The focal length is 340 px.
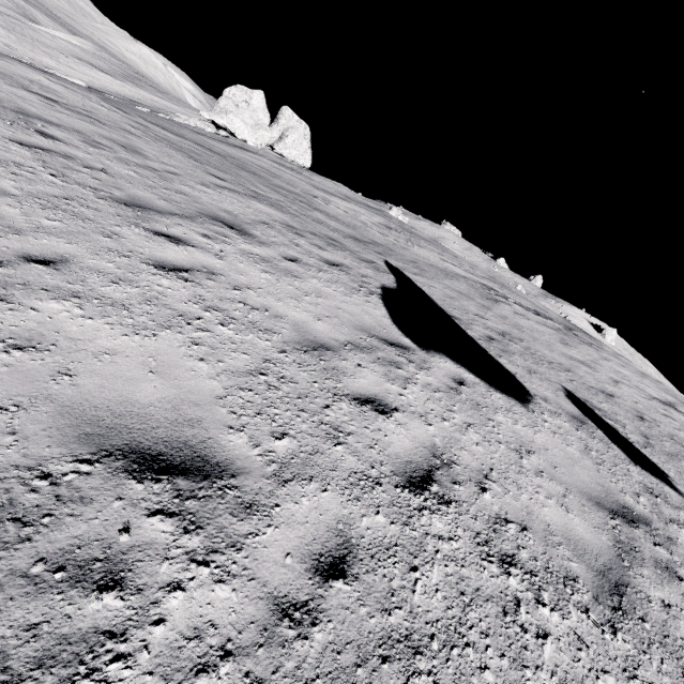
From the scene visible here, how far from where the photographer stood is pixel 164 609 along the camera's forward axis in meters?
1.81

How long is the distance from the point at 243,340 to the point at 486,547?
10.7ft

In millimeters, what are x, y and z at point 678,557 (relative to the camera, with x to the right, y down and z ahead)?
(4346, 2778, 4430)

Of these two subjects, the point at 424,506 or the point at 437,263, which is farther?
the point at 437,263

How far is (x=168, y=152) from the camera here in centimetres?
992

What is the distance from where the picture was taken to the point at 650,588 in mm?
3680

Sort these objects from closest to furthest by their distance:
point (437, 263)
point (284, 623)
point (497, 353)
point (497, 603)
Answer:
1. point (284, 623)
2. point (497, 603)
3. point (497, 353)
4. point (437, 263)

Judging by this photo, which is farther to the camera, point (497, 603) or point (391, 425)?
point (391, 425)

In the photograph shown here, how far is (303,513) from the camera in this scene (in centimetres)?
260

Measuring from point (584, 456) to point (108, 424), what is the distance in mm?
6687

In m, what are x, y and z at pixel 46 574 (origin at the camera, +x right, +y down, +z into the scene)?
(-1.48, 1.16, 1.72)

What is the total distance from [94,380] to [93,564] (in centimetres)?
142

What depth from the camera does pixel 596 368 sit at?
12099 millimetres

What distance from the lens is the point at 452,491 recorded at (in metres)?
3.54

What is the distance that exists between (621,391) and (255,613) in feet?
42.6

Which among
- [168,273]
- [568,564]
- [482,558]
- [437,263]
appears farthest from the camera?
[437,263]

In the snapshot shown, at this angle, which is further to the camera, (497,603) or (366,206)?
(366,206)

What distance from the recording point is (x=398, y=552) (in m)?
2.69

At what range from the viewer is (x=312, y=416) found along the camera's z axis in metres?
3.52

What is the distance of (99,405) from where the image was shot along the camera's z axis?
258 centimetres

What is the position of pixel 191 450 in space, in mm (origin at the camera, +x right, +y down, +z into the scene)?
(-1149, 821, 2611)

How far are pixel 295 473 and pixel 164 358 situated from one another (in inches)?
65.6

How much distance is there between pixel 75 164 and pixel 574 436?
10260 millimetres
